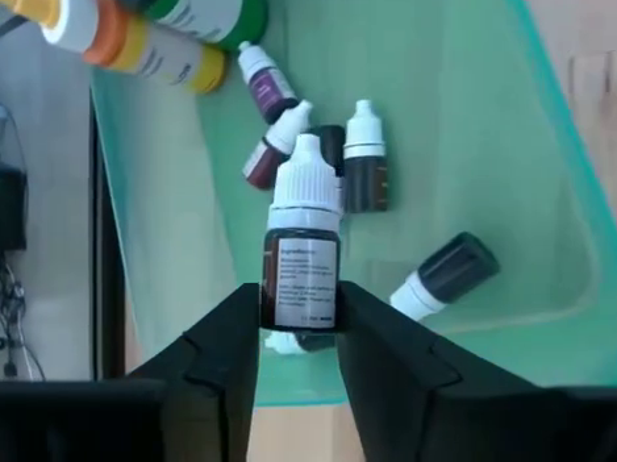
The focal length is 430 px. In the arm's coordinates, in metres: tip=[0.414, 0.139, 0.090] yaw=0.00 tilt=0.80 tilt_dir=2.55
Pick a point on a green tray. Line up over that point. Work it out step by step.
Green tray: pixel (432, 51)
Spot straight below the gripper: (299, 303)
Offset right in the picture ≈ 0.007 m
Offset up in the picture ≈ 0.097 m
Picture right, in the arm's axes = (cos(yaw), sin(yaw)) = (cos(0.00), sin(0.00)) = (1.000, 0.000)
Picture up, in the arm's axes = (-sin(yaw), cos(yaw)) = (0.000, 1.000)
Move = offset right × picture right + offset up × picture up = 0.007 × (1.000, 0.000) + 0.097 × (0.000, 1.000) = (0.007, 0.097) m
New position = tip + move = (0.414, 0.139) + (0.007, 0.097) = (0.421, 0.236) m
Distance to move = √(0.007² + 0.097²) = 0.097 m
Lined up before the move (within 0.02 m)? 0.097 ≥ 0.02, so no
